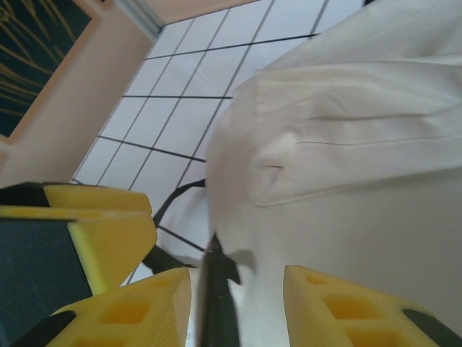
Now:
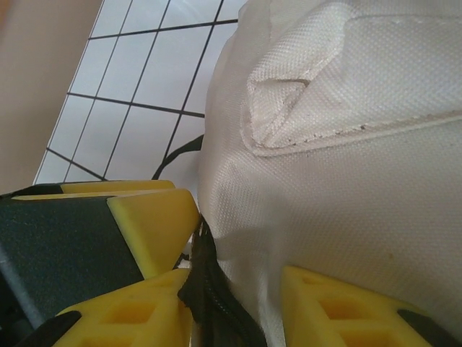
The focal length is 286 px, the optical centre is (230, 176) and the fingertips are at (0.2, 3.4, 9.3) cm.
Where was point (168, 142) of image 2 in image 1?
[179, 179]
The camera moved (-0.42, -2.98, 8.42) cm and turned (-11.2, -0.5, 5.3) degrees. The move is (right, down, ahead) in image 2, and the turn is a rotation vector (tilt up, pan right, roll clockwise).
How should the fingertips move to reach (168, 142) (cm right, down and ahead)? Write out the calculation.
Same point in image 1: (179, 179)
Lens distortion: small
With the camera's turn undone = (179, 179) rotated by (11.2, 0.5, -5.3) degrees = (179, 127)
Shift in y = 127 - 142 = -15 px
Pixels from centre = 127 - 176 = -49 px
Depth = (focal length * move down - pixels from centre * move ahead) / shift = (286 * (-2.98) - (-49) * 8.42) / (-15) = (-852.28 - (-412.58)) / (-15) = -439.7 / (-15) = 29.3 cm
Right of the camera = (x - centre x) * depth / focal length = (168 - 230) * 29.3 / 286 = -6.4 cm
Down from the camera = (y - centre y) * depth / focal length = (142 - 176) * 29.3 / 286 = -3.5 cm
Offset = (right, down, depth) - fingertips = (-6.4, -3.5, 29.3) - (0.2, 3.4, 9.3) = (-6.6, -6.9, 20.0) cm
Between the fingers? no
